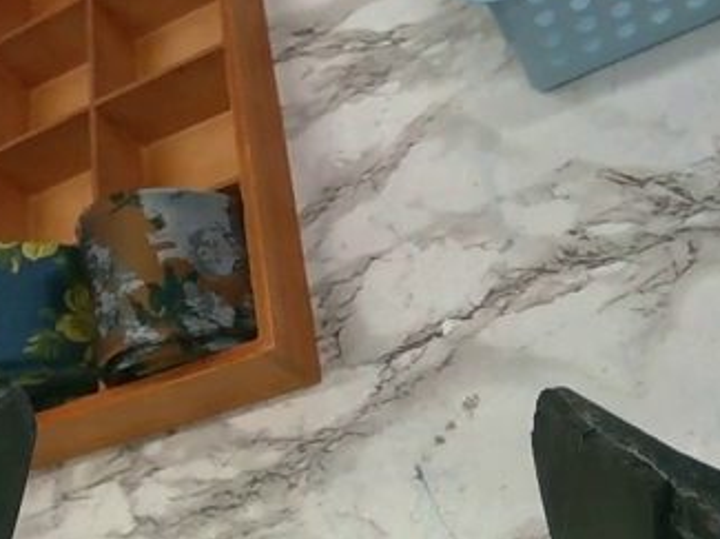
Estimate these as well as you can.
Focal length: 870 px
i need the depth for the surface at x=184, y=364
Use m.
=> 0.371
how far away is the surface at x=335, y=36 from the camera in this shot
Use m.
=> 0.478
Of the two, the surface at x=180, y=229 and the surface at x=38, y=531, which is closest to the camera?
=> surface at x=180, y=229
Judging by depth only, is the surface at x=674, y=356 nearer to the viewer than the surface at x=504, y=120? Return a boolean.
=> true
